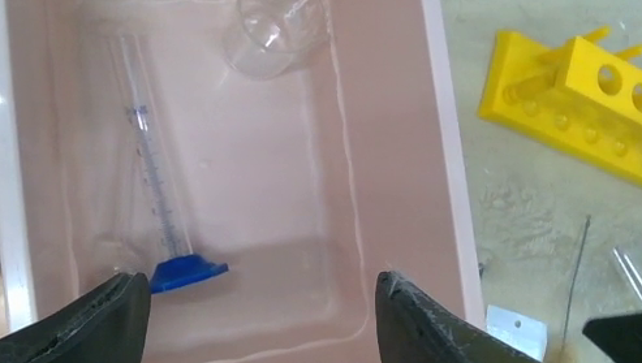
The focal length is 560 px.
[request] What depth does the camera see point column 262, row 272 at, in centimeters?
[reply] It's 38.6cm away.
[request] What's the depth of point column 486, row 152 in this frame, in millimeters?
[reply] Somewhere near 464mm.
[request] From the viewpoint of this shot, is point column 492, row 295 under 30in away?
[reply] yes
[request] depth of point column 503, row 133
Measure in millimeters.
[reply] Depth: 472mm.
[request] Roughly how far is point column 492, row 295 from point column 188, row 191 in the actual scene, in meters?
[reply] I get 0.254m.
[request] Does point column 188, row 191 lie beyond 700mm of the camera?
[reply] no
